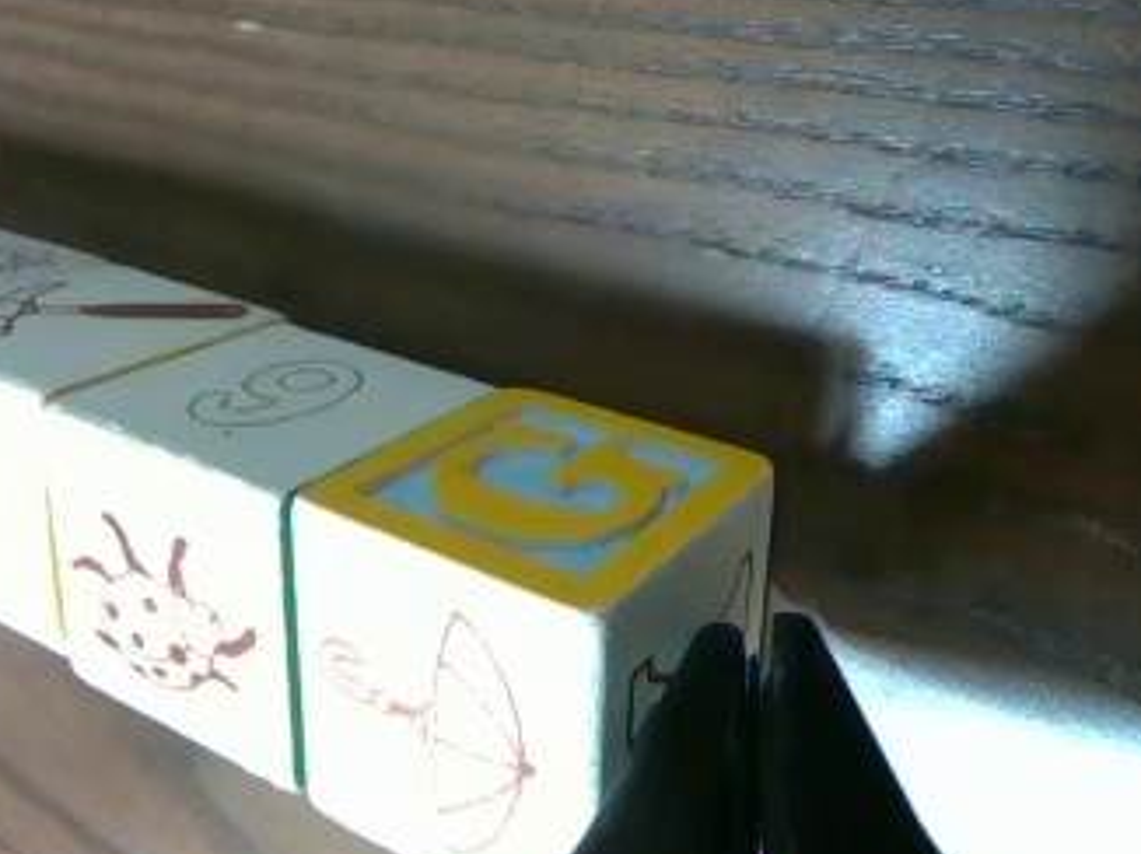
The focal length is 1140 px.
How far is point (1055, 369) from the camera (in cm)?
8.9
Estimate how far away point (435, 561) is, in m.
0.080
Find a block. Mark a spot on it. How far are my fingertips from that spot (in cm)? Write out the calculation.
Where the fingertips would meet: at (732, 716), depth ≈ 9.5 cm
Block: at (523, 551), depth ≈ 8.2 cm
Ahead = object depth - fingertip depth = 8.2 - 9.5 = -1.3 cm
Right of the fingertips ≈ -1.5 cm
Down from the fingertips ≈ -1.7 cm
Distance = sqrt(ahead^2 + right^2 + down^2) = sqrt((-1.3)^2 + (-1.5)^2 + (-1.7)^2) = 2.6 cm
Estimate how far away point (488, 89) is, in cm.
10.7
